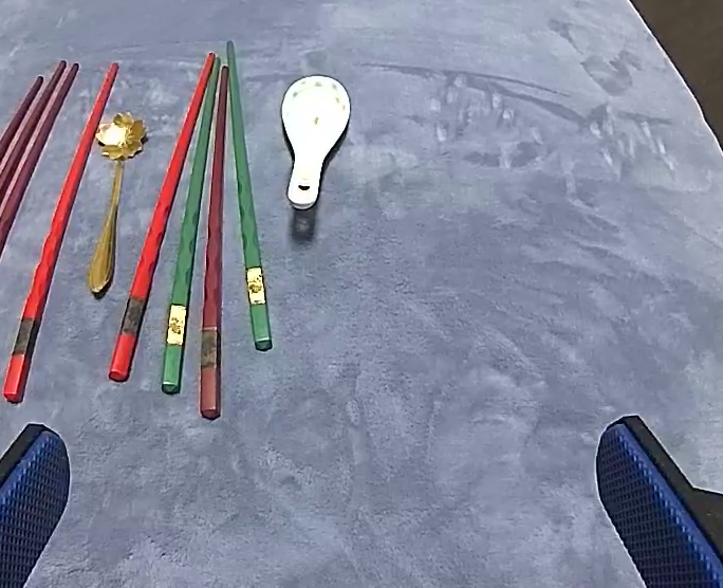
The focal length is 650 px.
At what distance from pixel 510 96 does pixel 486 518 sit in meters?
0.273

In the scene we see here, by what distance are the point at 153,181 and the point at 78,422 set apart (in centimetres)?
14.1

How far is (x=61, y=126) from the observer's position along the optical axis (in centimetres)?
35.2

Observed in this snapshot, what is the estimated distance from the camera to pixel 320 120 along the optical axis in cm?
35.3

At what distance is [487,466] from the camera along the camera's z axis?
24.7 centimetres

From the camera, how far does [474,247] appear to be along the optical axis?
317 mm

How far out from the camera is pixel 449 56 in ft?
1.394

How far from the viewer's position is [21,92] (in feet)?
1.215

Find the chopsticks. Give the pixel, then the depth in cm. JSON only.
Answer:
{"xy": [191, 216], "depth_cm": 31.0}

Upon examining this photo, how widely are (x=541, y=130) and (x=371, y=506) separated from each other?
0.255 m

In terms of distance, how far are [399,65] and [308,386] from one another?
0.243 m

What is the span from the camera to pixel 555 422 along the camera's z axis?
0.261 m

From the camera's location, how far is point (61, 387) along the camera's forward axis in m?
0.253

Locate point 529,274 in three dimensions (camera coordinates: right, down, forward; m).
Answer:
(0.081, -0.009, 0.309)

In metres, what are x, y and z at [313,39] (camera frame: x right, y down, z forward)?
(-0.032, -0.173, 0.424)

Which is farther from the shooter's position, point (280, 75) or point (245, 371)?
point (280, 75)

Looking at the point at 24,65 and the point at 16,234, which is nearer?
the point at 16,234

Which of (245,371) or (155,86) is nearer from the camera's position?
(245,371)
